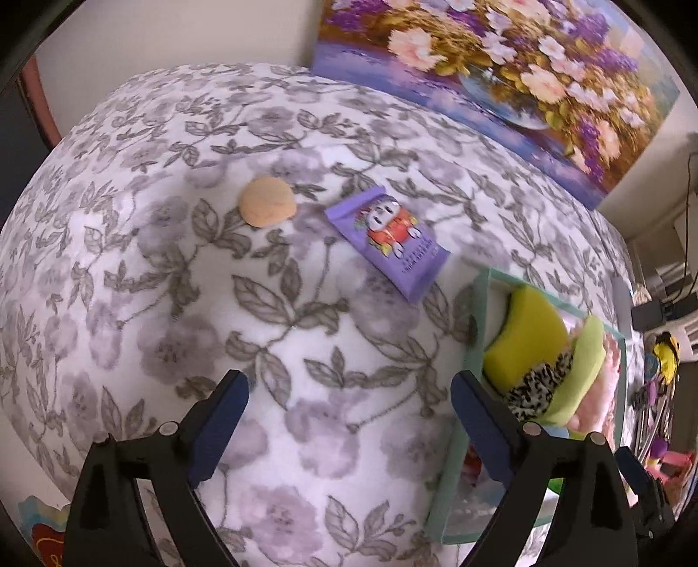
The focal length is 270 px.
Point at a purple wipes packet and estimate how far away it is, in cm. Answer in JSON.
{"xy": [379, 227], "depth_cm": 20.3}
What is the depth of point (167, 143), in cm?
23.8
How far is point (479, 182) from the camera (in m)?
0.276
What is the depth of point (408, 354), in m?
0.202
